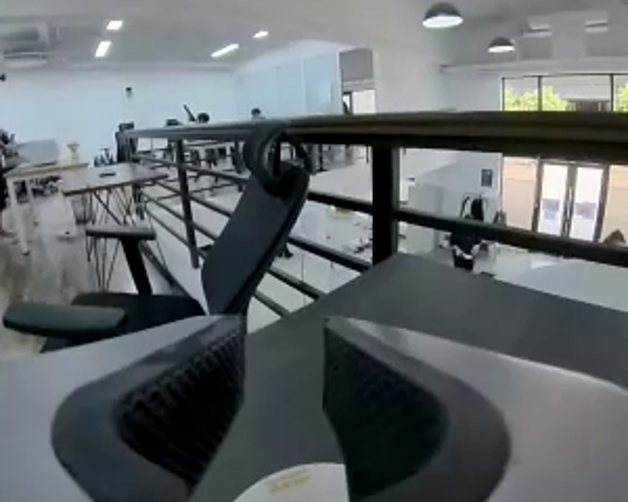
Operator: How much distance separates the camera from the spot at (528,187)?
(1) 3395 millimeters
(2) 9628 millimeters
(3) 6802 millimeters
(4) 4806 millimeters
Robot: 3
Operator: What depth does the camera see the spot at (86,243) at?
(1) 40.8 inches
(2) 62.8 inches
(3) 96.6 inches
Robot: 3
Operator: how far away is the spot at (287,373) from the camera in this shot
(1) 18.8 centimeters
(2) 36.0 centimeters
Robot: 2
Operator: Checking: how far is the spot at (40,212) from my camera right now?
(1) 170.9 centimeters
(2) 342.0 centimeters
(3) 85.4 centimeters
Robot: 2
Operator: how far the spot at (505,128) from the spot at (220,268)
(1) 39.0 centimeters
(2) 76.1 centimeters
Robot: 2
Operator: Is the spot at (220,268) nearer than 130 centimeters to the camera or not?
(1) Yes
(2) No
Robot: 1
